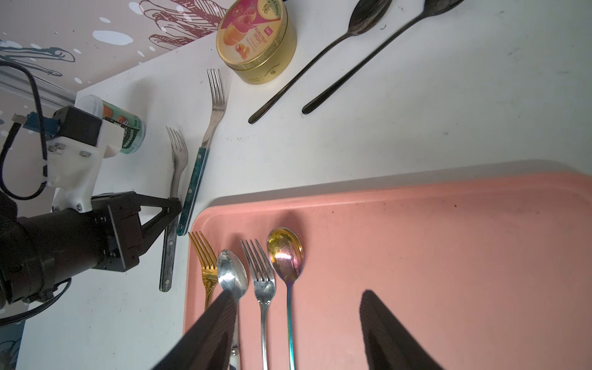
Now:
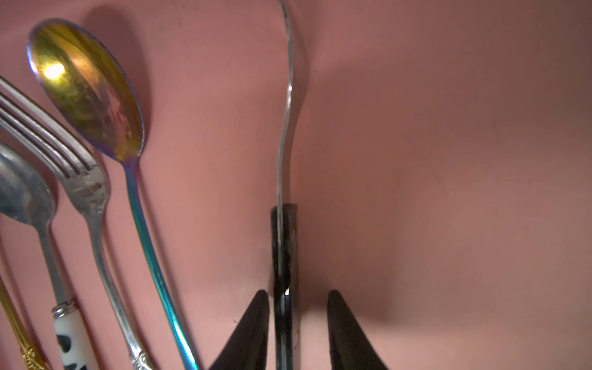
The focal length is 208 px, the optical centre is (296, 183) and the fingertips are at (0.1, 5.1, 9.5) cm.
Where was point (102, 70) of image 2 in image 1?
[294, 247]
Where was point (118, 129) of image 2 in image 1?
[290, 269]
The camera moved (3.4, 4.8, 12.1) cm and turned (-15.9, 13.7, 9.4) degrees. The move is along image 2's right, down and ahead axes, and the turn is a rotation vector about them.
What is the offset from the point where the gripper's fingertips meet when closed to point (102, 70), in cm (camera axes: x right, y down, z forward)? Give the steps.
Match in image 1: (294, 247)
Lens distortion: small
Corrected for the turn = (294, 247) rotated by (15.9, -13.7, -9.4) degrees = (250, 192)
Shift in x = 250 - 102 = 148 px
Pixels from centre = 250 - 296 = -46 px
Depth = (focal length · move right - pixels from centre · move ahead) / shift = (208 · 3.4 - (-46) · 12.1) / 148 = (707.2 - (-556.6)) / 148 = 1263.8 / 148 = 8.5 cm
Right of the camera ≈ -8.0 cm
Down from the camera ≈ -4.3 cm
Offset = (right, down, depth) - fingertips = (-8.0, -4.3, 8.5) - (0.1, 5.1, 9.5) = (-8.1, -9.4, -1.0) cm
Would closing now pinch that exact spot? no
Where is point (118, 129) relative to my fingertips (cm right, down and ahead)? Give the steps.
Match in image 1: (290, 269)
Lens distortion: small
Corrected for the turn = (290, 269) rotated by (15.9, -13.7, -9.4) degrees = (250, 212)
Shift in x = 250 - 118 = 132 px
Pixels from centre = 250 - 296 = -46 px
Depth = (focal length · move right - pixels from centre · move ahead) / shift = (208 · 3.4 - (-46) · 12.1) / 132 = (707.2 - (-556.6)) / 132 = 1263.8 / 132 = 9.6 cm
Right of the camera ≈ -8.2 cm
Down from the camera ≈ -2.3 cm
Offset = (right, down, depth) - fingertips = (-8.2, -2.3, 9.6) - (0.1, 5.1, 9.5) = (-8.3, -7.4, 0.1) cm
Would closing now pinch that exact spot? no
